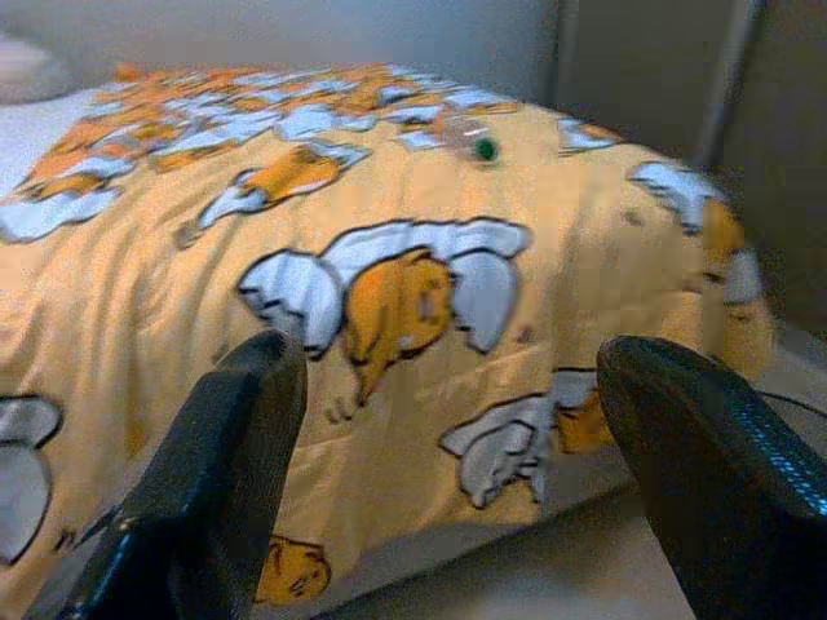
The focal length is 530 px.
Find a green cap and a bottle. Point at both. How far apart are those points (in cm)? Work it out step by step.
Green cap: at (486, 149), depth ≈ 67.6 cm
Bottle: at (463, 134), depth ≈ 72.1 cm
Offset across the image ≈ 4.2 cm
Depth offset = 72.1 - 67.6 = 4.5 cm
Distance = √(offset across the image² + depth offset²) = √(4.2² + 4.5²) = 6.2 cm
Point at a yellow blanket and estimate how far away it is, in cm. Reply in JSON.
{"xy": [213, 207], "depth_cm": 57.7}
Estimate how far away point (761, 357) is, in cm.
83.8
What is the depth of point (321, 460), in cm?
55.1
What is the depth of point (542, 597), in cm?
81.5
